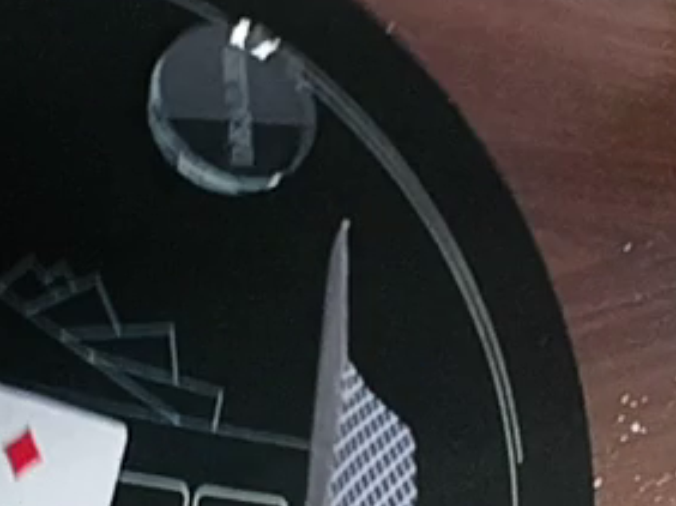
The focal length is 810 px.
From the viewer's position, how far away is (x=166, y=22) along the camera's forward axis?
27.4 centimetres

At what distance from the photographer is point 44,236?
23.3cm

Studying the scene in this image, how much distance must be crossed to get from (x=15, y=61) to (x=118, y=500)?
0.141 m

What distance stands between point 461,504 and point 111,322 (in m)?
0.150

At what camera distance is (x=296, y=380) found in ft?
0.884

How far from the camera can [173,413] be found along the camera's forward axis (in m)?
0.243

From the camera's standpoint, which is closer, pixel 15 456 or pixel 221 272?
pixel 15 456

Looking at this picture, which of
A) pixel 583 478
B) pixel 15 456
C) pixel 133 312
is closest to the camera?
pixel 15 456

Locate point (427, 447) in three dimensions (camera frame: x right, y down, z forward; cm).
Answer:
(3.4, 7.2, 29.4)

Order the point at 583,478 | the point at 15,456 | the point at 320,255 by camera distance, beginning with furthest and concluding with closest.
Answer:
the point at 583,478 → the point at 320,255 → the point at 15,456

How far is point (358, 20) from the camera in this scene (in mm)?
325

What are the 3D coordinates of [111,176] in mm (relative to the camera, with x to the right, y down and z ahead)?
(-72, -25, 250)

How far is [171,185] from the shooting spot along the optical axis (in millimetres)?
261

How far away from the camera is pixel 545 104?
38.5 cm

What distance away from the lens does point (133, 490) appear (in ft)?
0.753

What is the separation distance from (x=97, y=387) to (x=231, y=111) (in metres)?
0.104

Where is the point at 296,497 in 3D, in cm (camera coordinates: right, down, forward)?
(-1.3, 8.1, 25.9)

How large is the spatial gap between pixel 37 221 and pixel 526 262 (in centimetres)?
20.7

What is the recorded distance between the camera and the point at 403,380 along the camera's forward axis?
0.295 meters

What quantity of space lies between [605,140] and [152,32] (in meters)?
0.247

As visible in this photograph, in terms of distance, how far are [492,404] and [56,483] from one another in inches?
6.90

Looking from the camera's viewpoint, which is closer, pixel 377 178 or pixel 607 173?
pixel 377 178

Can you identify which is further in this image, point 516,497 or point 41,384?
point 516,497
